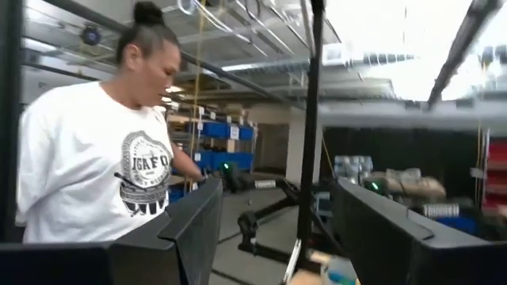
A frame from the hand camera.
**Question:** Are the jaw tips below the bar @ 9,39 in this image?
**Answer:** Yes.

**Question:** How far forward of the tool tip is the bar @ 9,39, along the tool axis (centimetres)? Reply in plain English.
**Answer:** Around 19.0 cm to go.

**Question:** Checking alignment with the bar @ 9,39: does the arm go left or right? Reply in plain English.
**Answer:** The bar @ 9,39? left.

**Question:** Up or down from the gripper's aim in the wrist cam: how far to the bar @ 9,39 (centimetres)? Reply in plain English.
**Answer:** I'd say 6.5 cm up.

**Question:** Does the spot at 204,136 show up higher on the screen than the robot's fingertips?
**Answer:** Yes.

